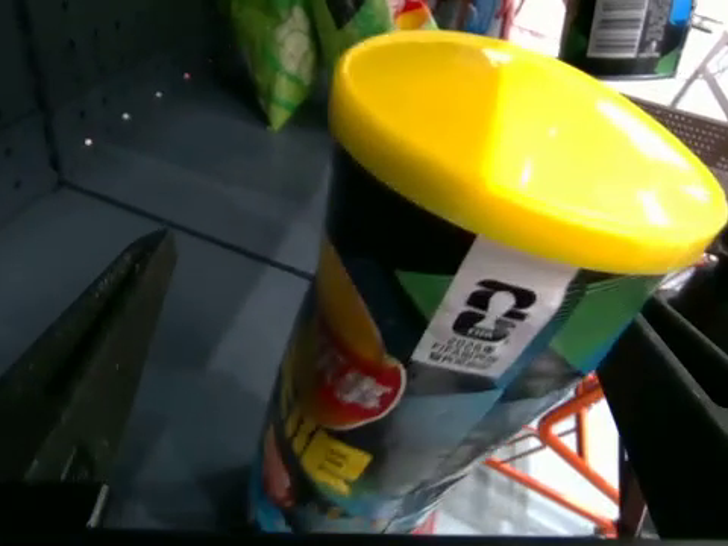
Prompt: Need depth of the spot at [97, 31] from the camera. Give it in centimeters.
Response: Approximately 33.9 cm.

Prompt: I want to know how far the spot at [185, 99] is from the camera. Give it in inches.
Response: About 19.0 in.

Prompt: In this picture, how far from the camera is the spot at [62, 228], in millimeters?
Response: Roughly 308 mm.

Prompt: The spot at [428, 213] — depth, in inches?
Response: Estimated at 2.8 in.

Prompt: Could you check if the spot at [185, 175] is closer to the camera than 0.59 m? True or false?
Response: True.

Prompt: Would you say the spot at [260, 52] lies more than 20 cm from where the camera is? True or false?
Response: True.

